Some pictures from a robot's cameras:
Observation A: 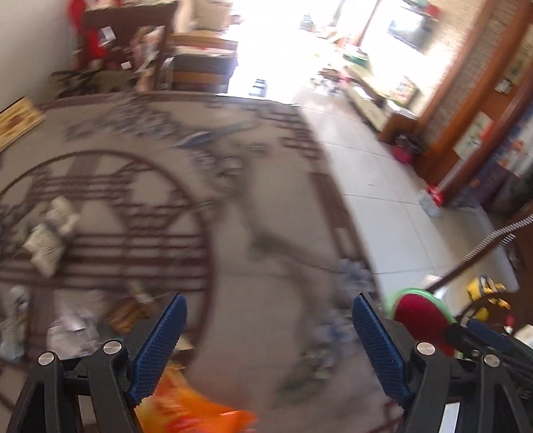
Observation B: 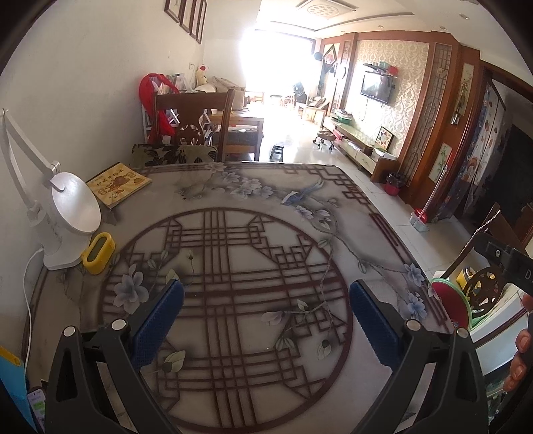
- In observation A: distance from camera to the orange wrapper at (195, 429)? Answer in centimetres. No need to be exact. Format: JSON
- {"answer_cm": 14}
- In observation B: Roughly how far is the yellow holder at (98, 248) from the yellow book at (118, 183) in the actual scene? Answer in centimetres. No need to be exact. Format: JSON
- {"answer_cm": 28}
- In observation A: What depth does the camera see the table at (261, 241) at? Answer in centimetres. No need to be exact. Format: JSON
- {"answer_cm": 34}
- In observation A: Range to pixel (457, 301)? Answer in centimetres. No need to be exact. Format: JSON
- {"answer_cm": 136}
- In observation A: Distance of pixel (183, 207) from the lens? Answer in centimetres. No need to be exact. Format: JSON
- {"answer_cm": 35}
